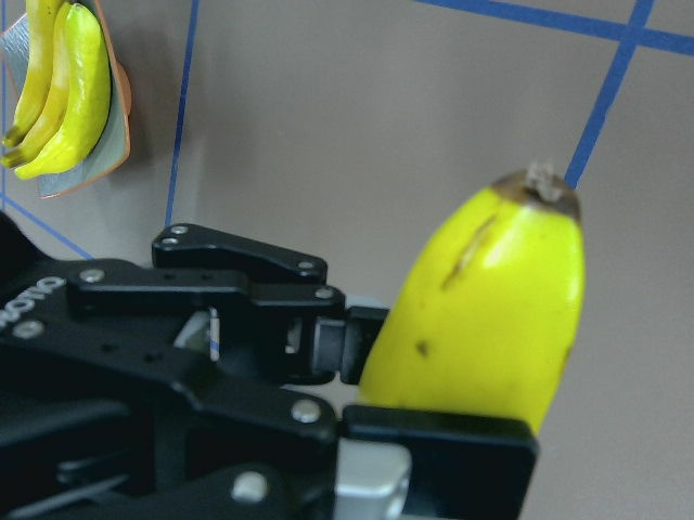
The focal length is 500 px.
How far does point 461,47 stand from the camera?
36.7 centimetres

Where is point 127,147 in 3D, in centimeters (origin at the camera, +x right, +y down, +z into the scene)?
(-22.2, -11.1, 50.4)

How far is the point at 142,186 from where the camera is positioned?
0.61 m

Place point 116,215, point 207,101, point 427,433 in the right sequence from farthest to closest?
point 116,215
point 207,101
point 427,433

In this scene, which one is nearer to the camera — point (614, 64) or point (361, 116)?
point (614, 64)

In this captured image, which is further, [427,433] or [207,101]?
[207,101]

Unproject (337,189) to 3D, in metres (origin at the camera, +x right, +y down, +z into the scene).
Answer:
(-0.009, -0.062, 0.451)

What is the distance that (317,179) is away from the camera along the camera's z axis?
46.2 cm

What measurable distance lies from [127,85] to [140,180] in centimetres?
11.0

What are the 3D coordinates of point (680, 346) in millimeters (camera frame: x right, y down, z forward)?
(216, 57, 324)

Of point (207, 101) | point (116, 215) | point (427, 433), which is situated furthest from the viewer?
point (116, 215)

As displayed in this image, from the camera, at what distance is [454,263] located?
0.10 metres

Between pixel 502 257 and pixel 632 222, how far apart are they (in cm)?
28.2

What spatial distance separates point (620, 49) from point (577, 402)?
24.4 cm

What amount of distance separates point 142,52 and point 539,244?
58.7 centimetres

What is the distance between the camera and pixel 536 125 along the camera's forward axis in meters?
0.35

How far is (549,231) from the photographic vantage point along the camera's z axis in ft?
0.31

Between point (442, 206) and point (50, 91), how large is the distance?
0.46m

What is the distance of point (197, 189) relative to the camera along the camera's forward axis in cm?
55.4

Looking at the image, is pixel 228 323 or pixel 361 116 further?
pixel 361 116

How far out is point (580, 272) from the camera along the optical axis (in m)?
0.10

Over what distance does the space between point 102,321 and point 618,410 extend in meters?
0.35

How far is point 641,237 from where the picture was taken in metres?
0.33
